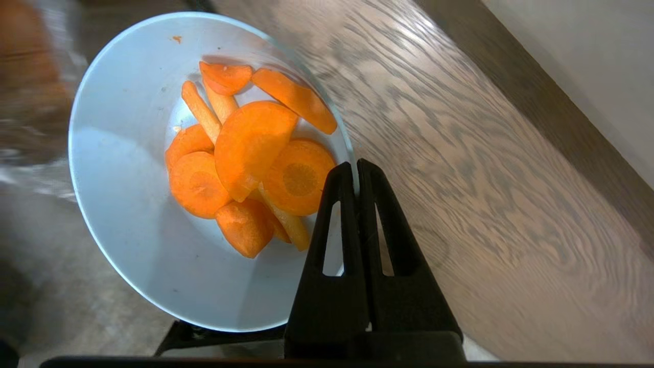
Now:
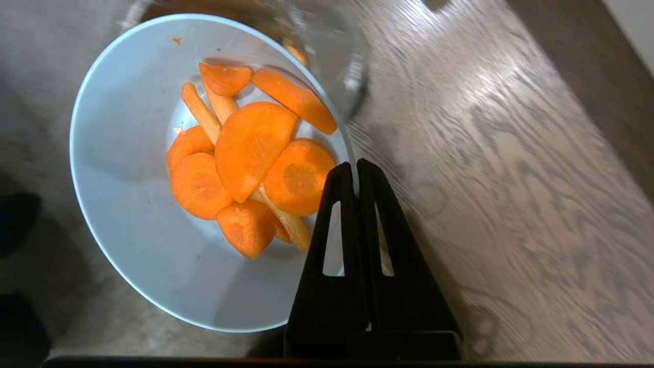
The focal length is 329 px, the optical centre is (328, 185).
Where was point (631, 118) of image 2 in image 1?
[484, 24]
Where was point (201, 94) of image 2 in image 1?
moved
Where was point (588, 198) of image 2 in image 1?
[464, 111]
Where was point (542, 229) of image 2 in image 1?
[429, 149]
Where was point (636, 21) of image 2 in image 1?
out of view
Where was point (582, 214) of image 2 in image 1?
[462, 128]
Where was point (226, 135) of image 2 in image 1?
moved
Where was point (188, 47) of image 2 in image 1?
moved
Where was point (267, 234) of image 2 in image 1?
moved
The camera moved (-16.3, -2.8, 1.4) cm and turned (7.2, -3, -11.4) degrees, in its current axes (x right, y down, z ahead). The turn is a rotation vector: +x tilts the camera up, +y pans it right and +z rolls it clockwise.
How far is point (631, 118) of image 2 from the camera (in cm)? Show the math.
Match in image 1: (484, 24)
Lens distortion: small
Corrected for the turn = (484, 24) rotated by (-7.2, 3, 11.4) degrees = (522, 103)
Shift in x = 522 - 631 = -109 px
Pixels from centre = 522 - 328 = 194 px
Depth = (focal length * move right - pixels from centre * move ahead) / shift = (329 * (-16.3) - 194 * 1.4) / (-109) = (-5362.7 - 271.6) / (-109) = -5634.3 / (-109) = 51.7 cm
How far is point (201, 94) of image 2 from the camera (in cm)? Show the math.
Match in image 1: it moved, so can't triangulate
Depth ≈ 15.6 cm
